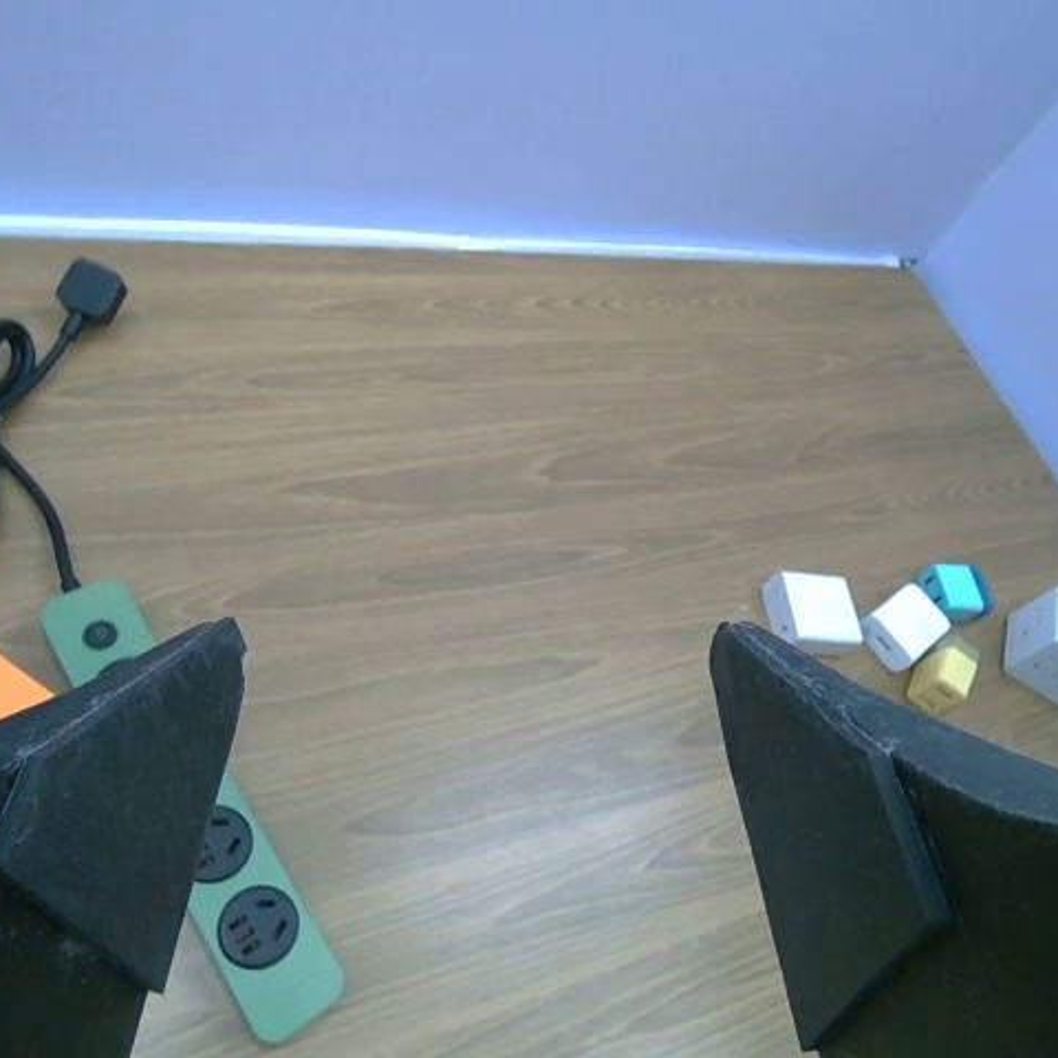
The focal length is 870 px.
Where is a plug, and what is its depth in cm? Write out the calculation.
Pixel: (91, 292)
Endpoints: (69, 337), (104, 266)
Size in pixels = √((104 - 69)² + (337 - 266)²) = 79 px
Real size ≈ 5.2 cm
Distance from the camera = focal length · real size / size in pixels = 870 · 5.2 / 79 = 57.3 cm
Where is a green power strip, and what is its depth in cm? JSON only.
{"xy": [281, 970], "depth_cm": 39.4}
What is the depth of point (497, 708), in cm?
52.7
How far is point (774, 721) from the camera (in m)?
0.118
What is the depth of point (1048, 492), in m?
0.829
